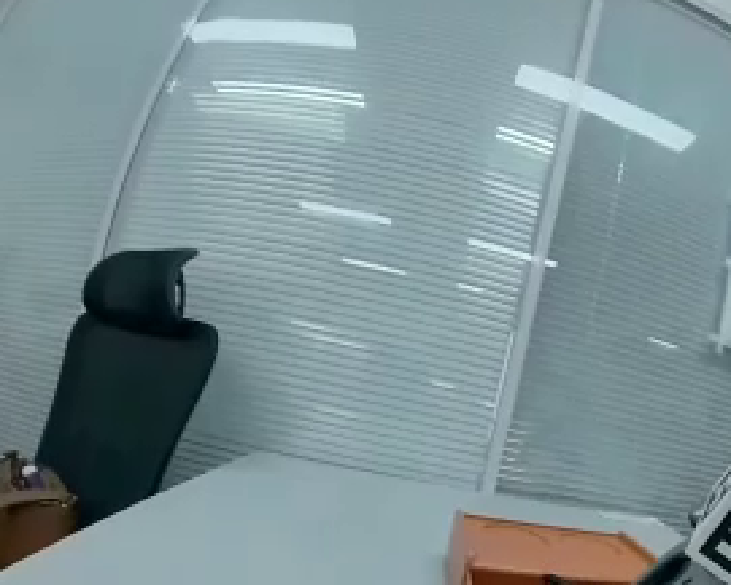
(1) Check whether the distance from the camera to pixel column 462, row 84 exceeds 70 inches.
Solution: No
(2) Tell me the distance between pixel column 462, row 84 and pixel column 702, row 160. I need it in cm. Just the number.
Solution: 68.9
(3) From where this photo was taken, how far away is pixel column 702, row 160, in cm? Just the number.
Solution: 93.7
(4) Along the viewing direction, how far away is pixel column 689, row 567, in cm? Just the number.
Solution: 19.1
